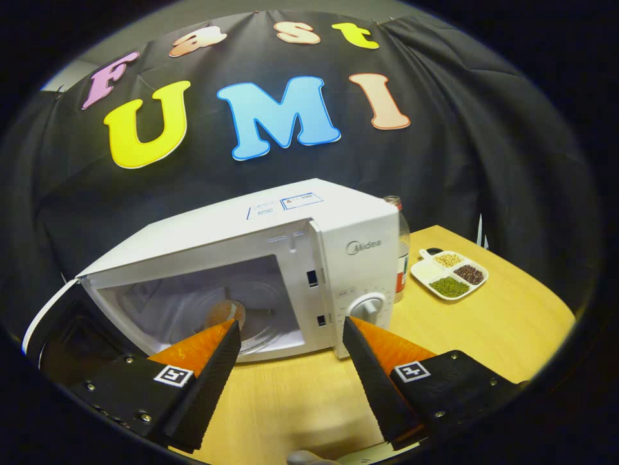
Query: Give me the range from the camera to the spot at pixel 244,192. (Unit: centimetres)
Result: About 57 cm
Query: I want the one farther from the camera, the spot at pixel 184,245 or the spot at pixel 271,313.
Result: The spot at pixel 271,313
Query: distance camera the spot at pixel 255,316
(Unit: centimetres)
Result: About 31 cm
Query: How far away from the viewer does the spot at pixel 221,128 sit, in centimetres?
Result: About 49 cm
